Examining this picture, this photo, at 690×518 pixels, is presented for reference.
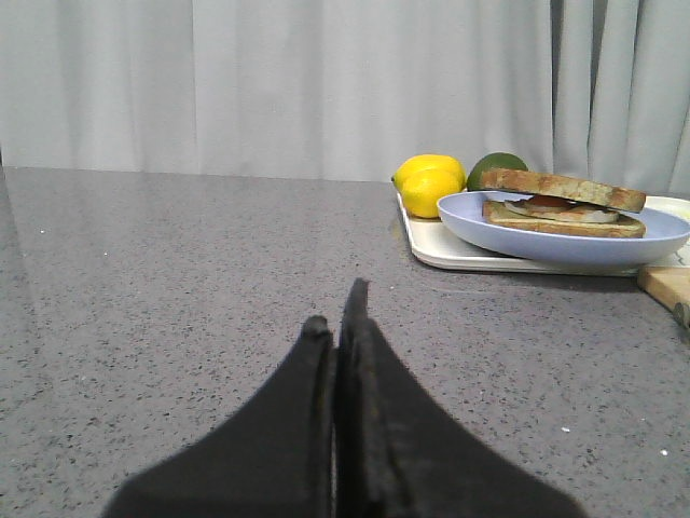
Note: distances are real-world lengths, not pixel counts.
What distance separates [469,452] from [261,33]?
0.74 meters

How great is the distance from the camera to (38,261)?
0.45 meters

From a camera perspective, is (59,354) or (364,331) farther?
(59,354)

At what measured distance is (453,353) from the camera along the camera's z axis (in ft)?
1.10

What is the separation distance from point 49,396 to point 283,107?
21.95 inches

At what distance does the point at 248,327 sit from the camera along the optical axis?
0.35 meters

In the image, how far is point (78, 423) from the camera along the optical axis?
0.831 ft

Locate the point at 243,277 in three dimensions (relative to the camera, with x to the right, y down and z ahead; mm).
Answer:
(-82, 34, 424)

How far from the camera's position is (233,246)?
0.50 metres

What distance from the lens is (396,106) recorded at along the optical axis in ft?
2.49

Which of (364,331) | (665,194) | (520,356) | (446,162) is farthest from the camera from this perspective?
(665,194)

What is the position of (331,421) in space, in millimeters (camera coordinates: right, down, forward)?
(-3, 33, 93)

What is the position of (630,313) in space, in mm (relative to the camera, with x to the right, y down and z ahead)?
(212, 59, 398)

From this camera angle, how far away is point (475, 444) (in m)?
0.07

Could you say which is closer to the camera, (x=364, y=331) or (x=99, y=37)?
(x=364, y=331)

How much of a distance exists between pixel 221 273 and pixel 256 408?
0.36 meters

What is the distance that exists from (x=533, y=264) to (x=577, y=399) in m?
0.16

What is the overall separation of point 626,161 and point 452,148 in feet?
0.85

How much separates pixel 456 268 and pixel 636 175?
0.49 meters

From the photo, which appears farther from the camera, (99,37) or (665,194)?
(665,194)

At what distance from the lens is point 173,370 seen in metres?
0.30

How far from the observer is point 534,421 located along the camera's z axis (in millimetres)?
278

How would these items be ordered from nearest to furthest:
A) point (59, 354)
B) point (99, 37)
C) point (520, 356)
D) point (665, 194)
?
point (59, 354), point (520, 356), point (99, 37), point (665, 194)
